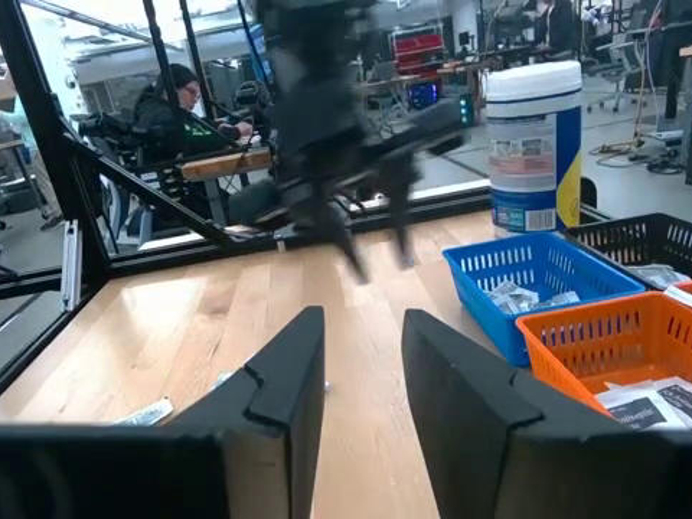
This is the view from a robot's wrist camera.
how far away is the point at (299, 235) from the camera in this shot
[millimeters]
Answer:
I'd say 739mm.
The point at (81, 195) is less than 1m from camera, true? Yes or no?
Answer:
Yes.
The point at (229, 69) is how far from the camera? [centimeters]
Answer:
It's 274.8cm away.
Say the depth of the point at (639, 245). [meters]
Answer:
Roughly 0.525m.
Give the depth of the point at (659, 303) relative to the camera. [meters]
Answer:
The camera is 0.364m from the point at (659, 303).
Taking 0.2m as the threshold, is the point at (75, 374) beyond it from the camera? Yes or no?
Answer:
Yes.
